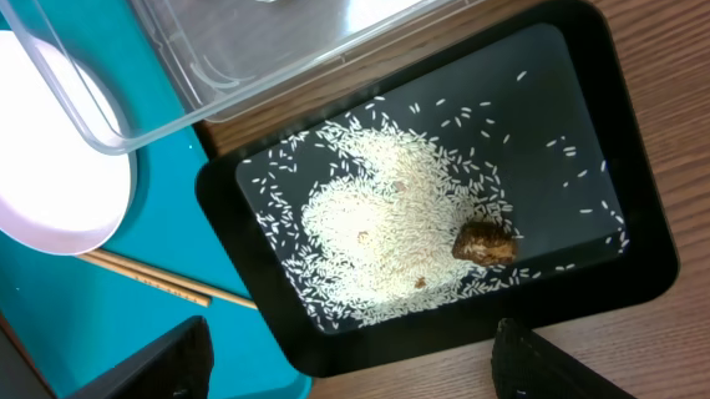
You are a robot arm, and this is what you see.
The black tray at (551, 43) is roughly twenty-eight centimetres across.
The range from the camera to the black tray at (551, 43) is twenty-four centimetres.
